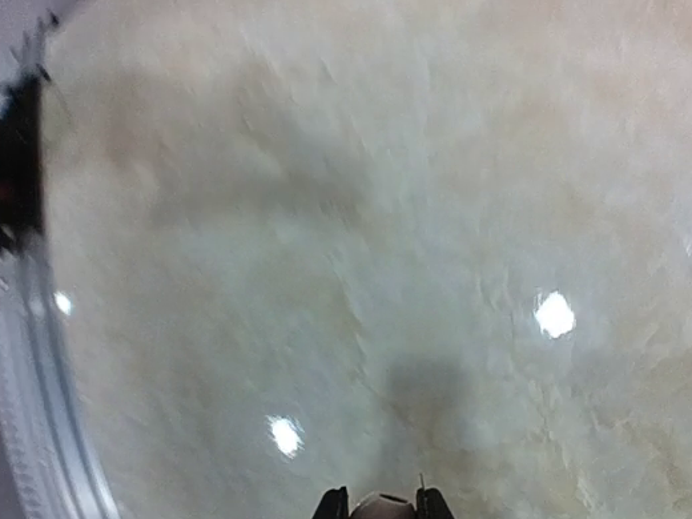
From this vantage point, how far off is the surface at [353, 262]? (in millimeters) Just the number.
235
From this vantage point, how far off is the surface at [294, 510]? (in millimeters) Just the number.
216
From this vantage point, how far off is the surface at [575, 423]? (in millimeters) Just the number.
183
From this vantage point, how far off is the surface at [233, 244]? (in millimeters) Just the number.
261
